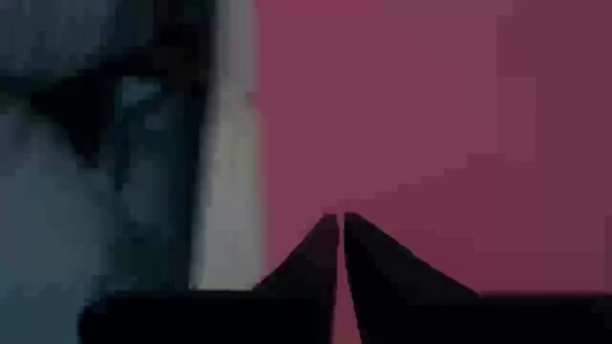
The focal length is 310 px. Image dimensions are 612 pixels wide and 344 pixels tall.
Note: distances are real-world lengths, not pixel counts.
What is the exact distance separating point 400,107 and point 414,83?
0.015 m

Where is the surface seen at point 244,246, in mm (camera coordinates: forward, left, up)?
(181, 36, -42)

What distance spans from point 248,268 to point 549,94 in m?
0.176

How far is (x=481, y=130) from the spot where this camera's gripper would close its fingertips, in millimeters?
93

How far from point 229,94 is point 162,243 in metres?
0.106

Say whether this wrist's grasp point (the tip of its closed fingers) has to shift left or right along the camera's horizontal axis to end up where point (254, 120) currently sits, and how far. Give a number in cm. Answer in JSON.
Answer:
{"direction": "left", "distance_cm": 4.2}

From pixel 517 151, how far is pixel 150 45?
241 millimetres

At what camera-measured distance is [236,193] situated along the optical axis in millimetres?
187

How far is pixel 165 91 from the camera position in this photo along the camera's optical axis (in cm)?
21.5

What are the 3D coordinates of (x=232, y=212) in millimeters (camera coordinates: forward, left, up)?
(187, 44, -24)

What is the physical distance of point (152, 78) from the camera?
22.0cm

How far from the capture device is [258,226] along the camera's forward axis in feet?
0.589

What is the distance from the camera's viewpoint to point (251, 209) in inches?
7.19

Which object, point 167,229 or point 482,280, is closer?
point 482,280

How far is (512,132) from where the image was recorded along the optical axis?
0.144 meters

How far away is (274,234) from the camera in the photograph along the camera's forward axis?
0.176 m

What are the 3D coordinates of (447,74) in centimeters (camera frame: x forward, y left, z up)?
(15.8, -7.3, 5.1)

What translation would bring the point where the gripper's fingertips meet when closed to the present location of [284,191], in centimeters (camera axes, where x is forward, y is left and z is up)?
(6.8, 2.3, 0.8)

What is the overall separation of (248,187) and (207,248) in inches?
1.78

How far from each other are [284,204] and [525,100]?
0.131 metres

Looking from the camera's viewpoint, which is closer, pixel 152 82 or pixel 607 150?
pixel 607 150

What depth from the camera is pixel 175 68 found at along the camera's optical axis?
215 millimetres

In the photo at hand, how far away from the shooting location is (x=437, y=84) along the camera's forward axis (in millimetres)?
159

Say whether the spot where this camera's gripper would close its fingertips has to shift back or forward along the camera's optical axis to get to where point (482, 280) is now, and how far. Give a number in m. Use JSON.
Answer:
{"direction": "forward", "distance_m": 0.029}

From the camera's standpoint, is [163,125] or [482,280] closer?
[482,280]
